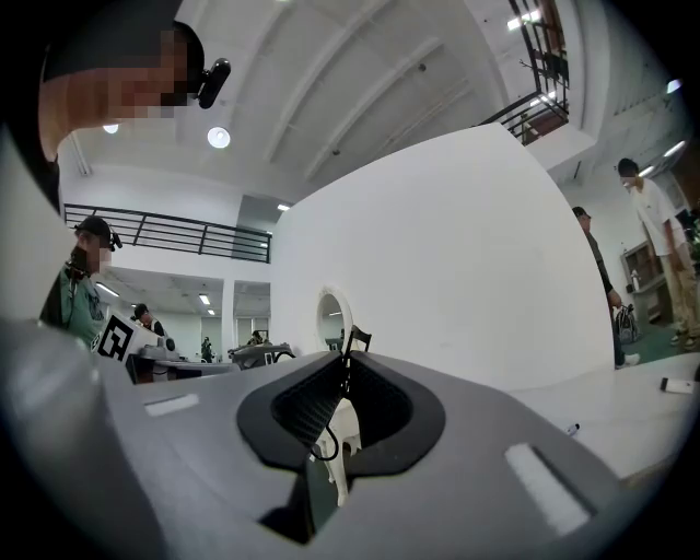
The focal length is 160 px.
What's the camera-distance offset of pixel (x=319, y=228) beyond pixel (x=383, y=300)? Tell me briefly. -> Estimated 771 millimeters.
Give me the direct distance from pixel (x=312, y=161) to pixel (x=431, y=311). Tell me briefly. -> Around 5352 millimeters.
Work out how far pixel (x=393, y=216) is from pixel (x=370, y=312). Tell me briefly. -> My estimate is 681 millimeters.
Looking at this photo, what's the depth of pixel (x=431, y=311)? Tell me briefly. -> Pixel (x=431, y=311) sits about 806 millimeters away.
